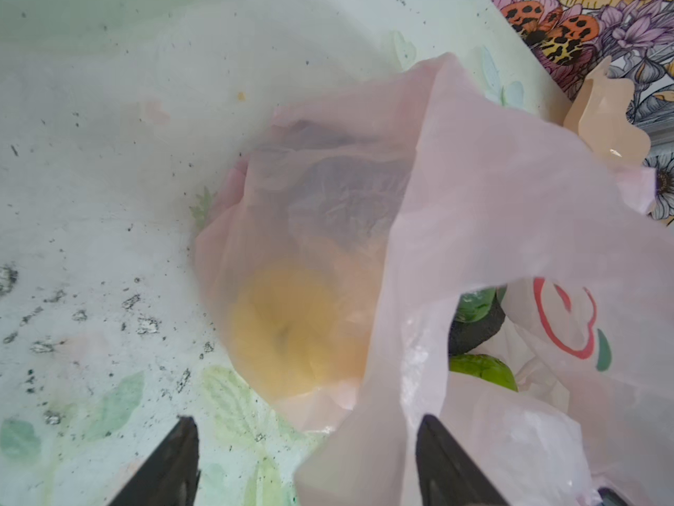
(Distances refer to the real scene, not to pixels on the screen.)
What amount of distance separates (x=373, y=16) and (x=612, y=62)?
449 mm

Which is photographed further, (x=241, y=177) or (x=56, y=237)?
(x=241, y=177)

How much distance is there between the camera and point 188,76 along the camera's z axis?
0.215 m

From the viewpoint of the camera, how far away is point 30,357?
160 mm

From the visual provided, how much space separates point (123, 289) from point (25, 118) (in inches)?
3.67

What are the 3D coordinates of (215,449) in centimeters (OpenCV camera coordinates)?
(-7.4, 11.0, 21.3)

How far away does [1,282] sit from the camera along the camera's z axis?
0.155 m

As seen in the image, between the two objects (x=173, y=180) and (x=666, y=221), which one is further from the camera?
(x=666, y=221)

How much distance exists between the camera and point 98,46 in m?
0.184

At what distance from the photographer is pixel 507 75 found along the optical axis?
0.481 meters

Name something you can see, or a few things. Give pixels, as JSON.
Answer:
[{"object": "yellow fruit", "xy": [286, 331]}]

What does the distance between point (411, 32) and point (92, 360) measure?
14.96 inches

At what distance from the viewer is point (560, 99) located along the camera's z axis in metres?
0.587

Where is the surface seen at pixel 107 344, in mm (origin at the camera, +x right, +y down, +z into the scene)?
(-122, 45, 180)

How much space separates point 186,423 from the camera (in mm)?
85

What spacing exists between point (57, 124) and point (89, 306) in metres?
0.090

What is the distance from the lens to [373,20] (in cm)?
32.7
